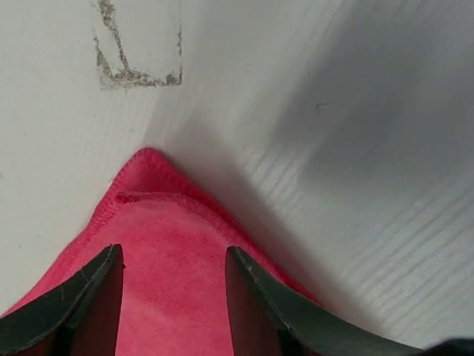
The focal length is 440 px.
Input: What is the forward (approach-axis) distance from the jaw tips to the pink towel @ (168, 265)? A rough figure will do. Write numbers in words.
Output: thirty-three millimetres
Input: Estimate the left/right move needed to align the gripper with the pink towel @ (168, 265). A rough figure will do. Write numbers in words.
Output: left by three millimetres
